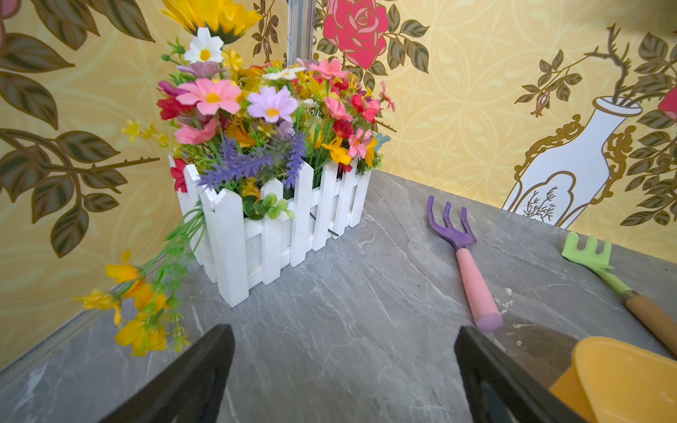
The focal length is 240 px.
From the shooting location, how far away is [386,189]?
0.457 meters

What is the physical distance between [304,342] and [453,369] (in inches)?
5.33

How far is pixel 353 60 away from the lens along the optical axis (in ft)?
1.512

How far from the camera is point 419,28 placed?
406 millimetres

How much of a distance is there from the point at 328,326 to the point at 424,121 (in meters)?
0.402

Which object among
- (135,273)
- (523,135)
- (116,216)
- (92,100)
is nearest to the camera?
(135,273)

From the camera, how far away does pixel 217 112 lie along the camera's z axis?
0.148 meters

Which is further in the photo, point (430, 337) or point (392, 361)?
point (430, 337)

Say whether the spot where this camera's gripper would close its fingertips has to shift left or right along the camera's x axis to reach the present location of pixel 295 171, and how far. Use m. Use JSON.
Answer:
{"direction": "left", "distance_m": 0.025}

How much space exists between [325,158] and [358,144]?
0.036 m

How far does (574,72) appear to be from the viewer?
37.0cm

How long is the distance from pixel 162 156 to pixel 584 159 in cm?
65.6

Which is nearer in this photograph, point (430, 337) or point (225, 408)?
point (225, 408)

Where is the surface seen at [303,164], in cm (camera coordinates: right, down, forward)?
(-3.2, -3.4, 21.0)

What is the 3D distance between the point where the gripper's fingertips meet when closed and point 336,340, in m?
0.139

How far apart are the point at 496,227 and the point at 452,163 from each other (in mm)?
147

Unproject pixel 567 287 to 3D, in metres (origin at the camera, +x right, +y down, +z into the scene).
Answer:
(0.308, 0.104, 0.318)

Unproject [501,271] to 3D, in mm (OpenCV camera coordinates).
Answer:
(221, 85, 323)

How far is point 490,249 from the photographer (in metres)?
0.358

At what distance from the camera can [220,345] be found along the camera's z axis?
0.092m

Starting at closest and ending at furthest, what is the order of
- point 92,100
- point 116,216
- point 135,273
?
1. point 135,273
2. point 92,100
3. point 116,216

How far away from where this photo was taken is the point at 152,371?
0.585 feet

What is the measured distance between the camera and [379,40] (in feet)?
1.416

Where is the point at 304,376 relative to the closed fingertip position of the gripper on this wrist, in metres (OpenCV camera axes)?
(-0.028, 0.079, 0.095)

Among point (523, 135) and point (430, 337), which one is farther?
point (523, 135)

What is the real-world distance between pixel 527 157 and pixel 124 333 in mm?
592

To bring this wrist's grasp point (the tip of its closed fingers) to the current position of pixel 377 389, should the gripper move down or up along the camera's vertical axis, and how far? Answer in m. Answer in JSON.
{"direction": "down", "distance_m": 0.089}
